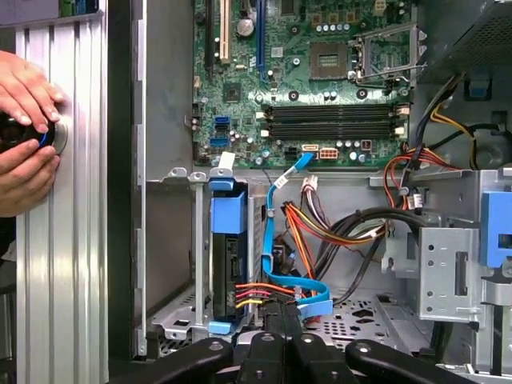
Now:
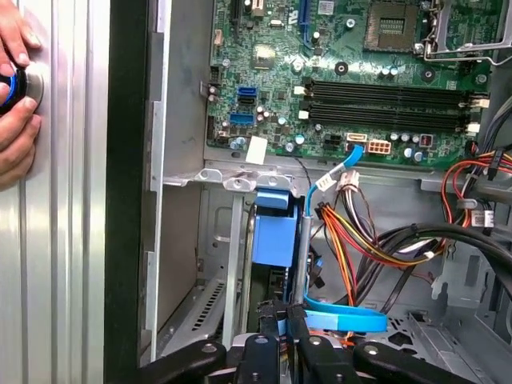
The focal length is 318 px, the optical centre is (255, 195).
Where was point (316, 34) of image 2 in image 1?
[270, 72]
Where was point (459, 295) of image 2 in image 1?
[404, 268]
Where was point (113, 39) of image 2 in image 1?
[109, 87]
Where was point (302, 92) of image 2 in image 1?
[262, 116]
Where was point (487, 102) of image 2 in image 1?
[407, 109]
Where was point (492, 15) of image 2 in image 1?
[404, 45]
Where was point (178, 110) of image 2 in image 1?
[165, 137]
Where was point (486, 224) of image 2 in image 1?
[416, 205]
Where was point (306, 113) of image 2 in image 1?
[267, 131]
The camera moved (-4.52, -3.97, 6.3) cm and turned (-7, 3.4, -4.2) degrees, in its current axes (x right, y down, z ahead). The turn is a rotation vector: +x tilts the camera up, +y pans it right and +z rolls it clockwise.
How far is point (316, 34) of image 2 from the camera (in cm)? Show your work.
In image 1: (270, 72)
Lens distortion: small
With the camera's turn undone = (270, 72) rotated by (7, -3.4, 4.2) degrees = (262, 26)
Shift in x = 262 - 316 = -54 px
Pixels from centre = 262 - 255 = 7 px
Depth = (focal length * move right - pixels from centre * move ahead) / shift = (318 * (-4.52) - 7 * 6.3) / (-54) = (-1437.36 - 44.1) / (-54) = -1481.46 / (-54) = 27.4 cm
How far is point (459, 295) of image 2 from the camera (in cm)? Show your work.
In image 1: (404, 268)
Lens distortion: small
With the camera's turn undone = (404, 268) rotated by (7, -3.4, 4.2) degrees = (375, 236)
Shift in x = 375 - 459 = -84 px
Pixels from centre = 375 - 255 = 120 px
Depth = (focal length * move right - pixels from centre * move ahead) / shift = (318 * (-4.52) - 120 * 6.3) / (-84) = (-1437.36 - 756) / (-84) = -2193.36 / (-84) = 26.1 cm
